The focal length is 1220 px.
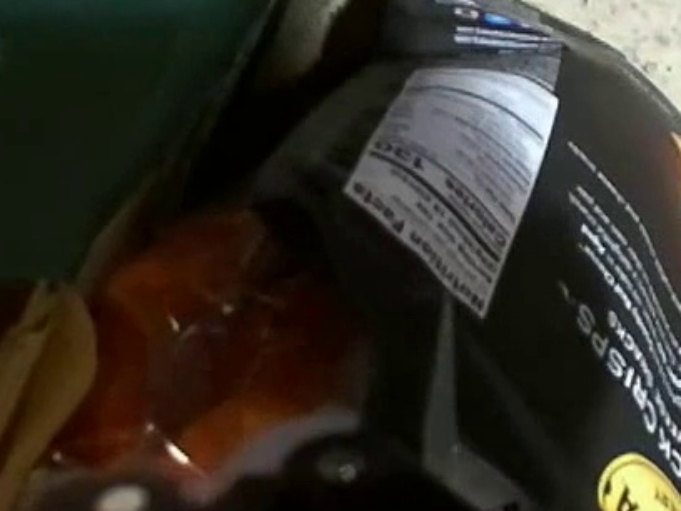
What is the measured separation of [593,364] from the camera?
1.097ft

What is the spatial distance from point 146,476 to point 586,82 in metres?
0.313

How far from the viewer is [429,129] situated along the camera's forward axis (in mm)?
328

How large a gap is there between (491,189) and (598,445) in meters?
0.074

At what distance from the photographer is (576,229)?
349mm

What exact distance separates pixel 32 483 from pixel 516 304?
0.430ft

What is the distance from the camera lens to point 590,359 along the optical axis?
0.333 meters

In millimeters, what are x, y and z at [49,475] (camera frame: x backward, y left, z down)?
(-231, 50, 39)

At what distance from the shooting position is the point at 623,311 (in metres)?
0.354

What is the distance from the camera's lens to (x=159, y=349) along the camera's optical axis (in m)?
0.306

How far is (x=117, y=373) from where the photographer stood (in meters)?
0.291

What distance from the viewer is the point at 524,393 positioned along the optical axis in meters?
0.306

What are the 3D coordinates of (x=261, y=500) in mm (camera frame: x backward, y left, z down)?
(-120, 7, 23)

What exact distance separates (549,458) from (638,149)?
137 millimetres

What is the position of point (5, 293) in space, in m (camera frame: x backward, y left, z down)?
(-0.242, 0.061, 0.007)

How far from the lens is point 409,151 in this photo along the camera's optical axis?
1.033ft
